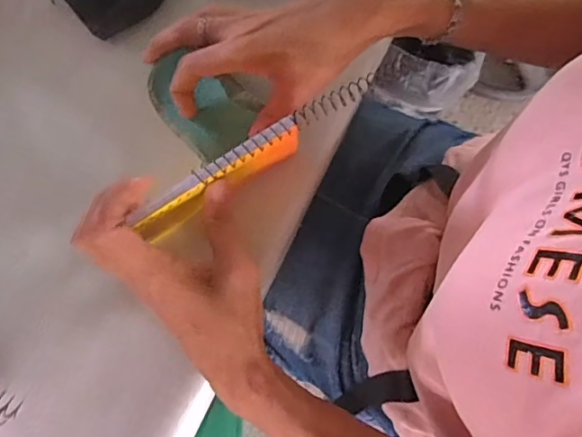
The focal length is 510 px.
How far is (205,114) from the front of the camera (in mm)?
371

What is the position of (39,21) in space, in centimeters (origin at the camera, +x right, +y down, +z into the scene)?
(-19.7, -15.6, 38.7)

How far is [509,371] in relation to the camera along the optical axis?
0.783 feet

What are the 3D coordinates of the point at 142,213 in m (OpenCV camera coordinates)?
(-0.086, -0.005, 0.298)

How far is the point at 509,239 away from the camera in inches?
10.40

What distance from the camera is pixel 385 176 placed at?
20.47 inches

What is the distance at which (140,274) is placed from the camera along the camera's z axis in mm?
295

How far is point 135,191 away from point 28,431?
0.639 ft

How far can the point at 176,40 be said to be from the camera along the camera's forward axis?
1.140 ft

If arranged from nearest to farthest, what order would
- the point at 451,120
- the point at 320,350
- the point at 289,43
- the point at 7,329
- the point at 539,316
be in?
the point at 539,316, the point at 289,43, the point at 7,329, the point at 320,350, the point at 451,120

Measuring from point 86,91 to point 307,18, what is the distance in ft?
0.617

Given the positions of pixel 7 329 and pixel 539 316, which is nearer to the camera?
pixel 539 316

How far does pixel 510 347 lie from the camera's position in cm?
23.7

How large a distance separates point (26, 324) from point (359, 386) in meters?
0.300

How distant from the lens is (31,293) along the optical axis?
36.3 centimetres

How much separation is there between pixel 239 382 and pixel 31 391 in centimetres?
15.6

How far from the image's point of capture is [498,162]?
0.313 m

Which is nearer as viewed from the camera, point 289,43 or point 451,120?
point 289,43

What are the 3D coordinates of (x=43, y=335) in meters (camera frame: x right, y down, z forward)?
(-0.171, 0.078, 0.363)

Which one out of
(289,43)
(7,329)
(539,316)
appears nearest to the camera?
(539,316)

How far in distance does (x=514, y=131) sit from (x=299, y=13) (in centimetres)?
15.3

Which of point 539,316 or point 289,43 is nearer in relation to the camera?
point 539,316

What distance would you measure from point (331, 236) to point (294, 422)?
0.254 meters
